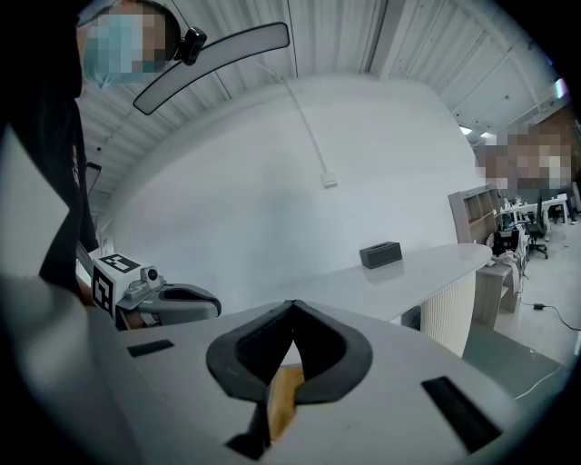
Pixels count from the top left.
closest to lens, the spot at (398, 261) or the spot at (197, 228)	The spot at (398, 261).
the spot at (224, 198) depth (from camera)	95.3 cm.
depth reading for the spot at (264, 150)	94.0 cm.
the spot at (198, 234) depth value	96.6 cm.
sensor-to-spot at (322, 242) distance	85.7 cm.
the spot at (350, 134) to the spot at (322, 242) dist	85.6 cm.
depth of the spot at (350, 134)	87.5 cm.
